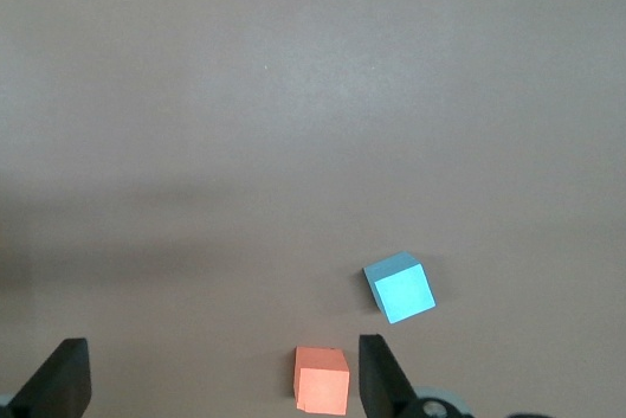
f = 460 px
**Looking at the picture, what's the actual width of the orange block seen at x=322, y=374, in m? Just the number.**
0.067

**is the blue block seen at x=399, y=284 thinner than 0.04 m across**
No.

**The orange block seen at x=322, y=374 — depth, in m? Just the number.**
0.573

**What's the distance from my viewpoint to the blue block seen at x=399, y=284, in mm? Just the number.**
562

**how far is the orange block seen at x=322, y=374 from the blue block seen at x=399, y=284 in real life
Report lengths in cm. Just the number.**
14.9

